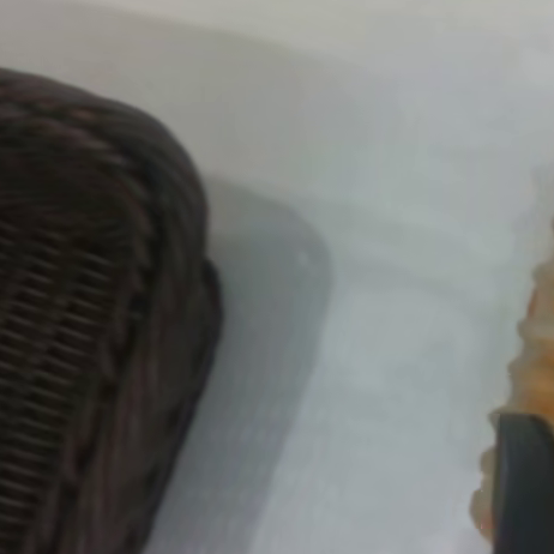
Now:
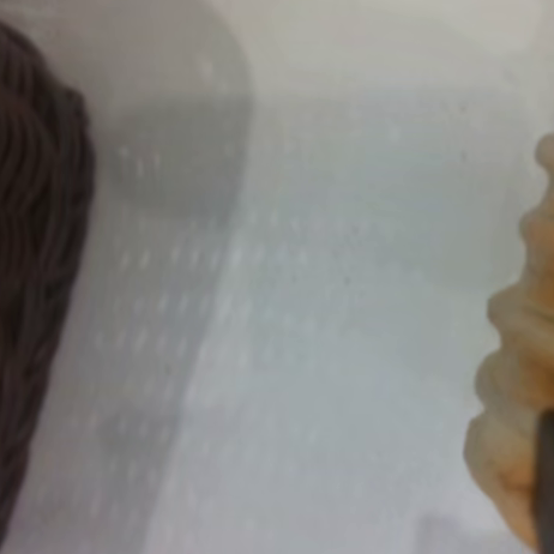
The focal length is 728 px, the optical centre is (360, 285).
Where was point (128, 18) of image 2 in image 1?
[251, 222]
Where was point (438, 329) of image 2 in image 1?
[451, 437]
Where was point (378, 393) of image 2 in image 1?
[410, 480]
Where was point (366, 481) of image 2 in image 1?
[400, 540]
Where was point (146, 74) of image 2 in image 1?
[261, 259]
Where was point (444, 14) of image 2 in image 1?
[459, 238]
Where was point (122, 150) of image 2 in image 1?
[241, 307]
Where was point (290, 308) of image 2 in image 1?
[352, 419]
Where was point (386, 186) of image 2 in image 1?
[419, 342]
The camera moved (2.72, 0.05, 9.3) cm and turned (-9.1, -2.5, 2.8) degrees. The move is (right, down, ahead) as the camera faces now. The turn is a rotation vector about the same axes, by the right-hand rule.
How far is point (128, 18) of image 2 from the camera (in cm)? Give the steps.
Same point in image 1: (251, 222)
Lens distortion: small
With the camera's turn undone = (251, 222) rotated by (9.1, 2.5, -2.8) degrees = (275, 108)
Parallax in x = 275 - 128 = 147 px
Pixels from centre = 275 - 360 = -85 px
Depth = (focal length · move right - pixels from centre · move ahead) / parallax = (728 · 2.72 - (-85) · 9.3) / 147 = (1980.16 - (-790.5)) / 147 = 2770.66 / 147 = 18.8 cm
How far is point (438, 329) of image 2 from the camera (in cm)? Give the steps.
Same point in image 1: (451, 437)
Lens distortion: small
With the camera's turn undone = (451, 437) rotated by (9.1, 2.5, -2.8) degrees = (486, 315)
Parallax in x = 486 - 438 = 48 px
Pixels from centre = 486 - 360 = 126 px
Depth = (focal length · move right - pixels from centre · move ahead) / parallax = (728 · 2.72 - 126 · 9.3) / 48 = (1980.16 - 1171.8) / 48 = 808.36 / 48 = 16.8 cm
